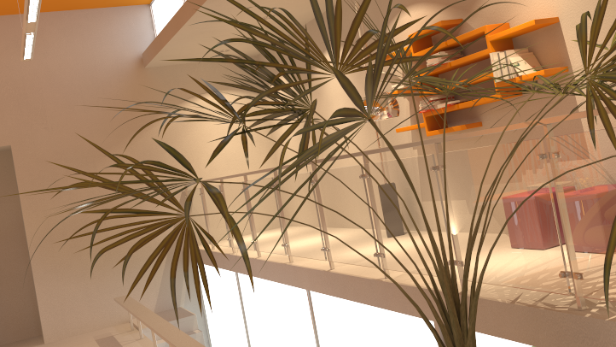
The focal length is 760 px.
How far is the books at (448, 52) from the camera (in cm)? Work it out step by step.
Endpoints: (432, 54), (463, 54)
Actual size ≈ 26.1 cm
Apparent size = 463 - 432 = 31 px
Distance = focal length * actual size / apparent size = 760 * 26.1 / 31 = 639.9 cm
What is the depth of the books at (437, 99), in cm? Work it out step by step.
Endpoints: (421, 100), (458, 100)
Actual size ≈ 33.0 cm
Apparent size = 458 - 421 = 37 px
Distance = focal length * actual size / apparent size = 760 * 33.0 / 37 = 677.8 cm
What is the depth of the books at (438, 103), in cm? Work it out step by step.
Endpoints: (418, 106), (458, 100)
Actual size ≈ 36.0 cm
Apparent size = sqrt((458 - 418)^2 + (106 - 100)^2) = 40 px
Distance = focal length * actual size / apparent size = 760 * 36.0 / 40 = 684.0 cm
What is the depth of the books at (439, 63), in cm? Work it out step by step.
Endpoints: (426, 62), (450, 61)
Actual size ≈ 20.3 cm
Apparent size = sqrt((450 - 426)^2 + (62 - 61)^2) = 24 px
Distance = focal length * actual size / apparent size = 760 * 20.3 / 24 = 642.8 cm
